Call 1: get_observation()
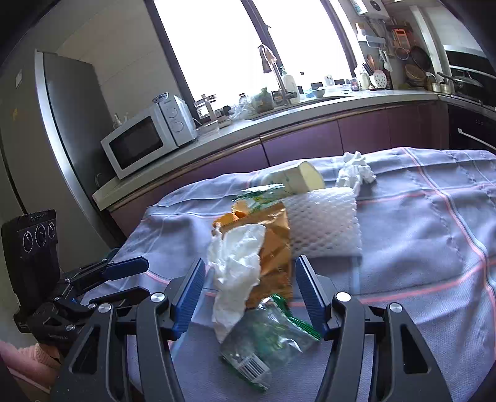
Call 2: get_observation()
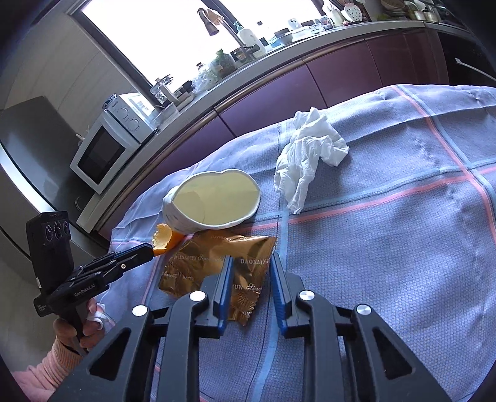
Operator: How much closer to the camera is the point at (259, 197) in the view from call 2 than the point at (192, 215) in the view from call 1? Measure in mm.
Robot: 177 mm
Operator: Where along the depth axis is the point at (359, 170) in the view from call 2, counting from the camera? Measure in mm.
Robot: 135 mm
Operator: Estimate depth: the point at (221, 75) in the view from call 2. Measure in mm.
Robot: 814 mm
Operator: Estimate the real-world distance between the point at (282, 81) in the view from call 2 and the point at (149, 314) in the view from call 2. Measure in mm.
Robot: 654 mm
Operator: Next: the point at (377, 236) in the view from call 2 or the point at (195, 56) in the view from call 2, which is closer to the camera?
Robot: the point at (377, 236) in the view from call 2
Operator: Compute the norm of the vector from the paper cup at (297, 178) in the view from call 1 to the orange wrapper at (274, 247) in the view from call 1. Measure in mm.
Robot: 93 mm
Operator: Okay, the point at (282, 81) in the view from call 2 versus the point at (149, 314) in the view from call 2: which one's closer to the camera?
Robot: the point at (149, 314) in the view from call 2
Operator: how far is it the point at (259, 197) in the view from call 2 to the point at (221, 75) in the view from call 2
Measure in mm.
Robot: 980 mm
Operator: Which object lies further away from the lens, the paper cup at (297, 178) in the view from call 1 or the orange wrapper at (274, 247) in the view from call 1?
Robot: the paper cup
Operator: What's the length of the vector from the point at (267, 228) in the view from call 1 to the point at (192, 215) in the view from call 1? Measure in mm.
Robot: 209 mm
